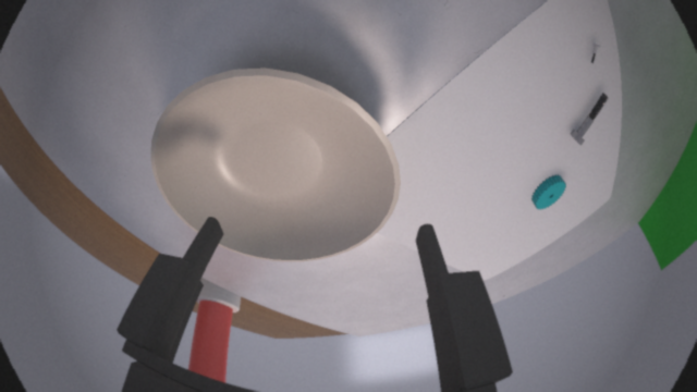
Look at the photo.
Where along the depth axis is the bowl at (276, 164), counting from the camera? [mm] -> About 151 mm.
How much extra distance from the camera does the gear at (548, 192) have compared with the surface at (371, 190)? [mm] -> Just about 33 mm.
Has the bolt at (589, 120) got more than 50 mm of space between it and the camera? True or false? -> True.
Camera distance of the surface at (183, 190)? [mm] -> I'd say 130 mm.
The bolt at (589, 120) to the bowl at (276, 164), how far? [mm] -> I'd say 260 mm.
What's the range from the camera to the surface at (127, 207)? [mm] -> Roughly 180 mm from the viewpoint.
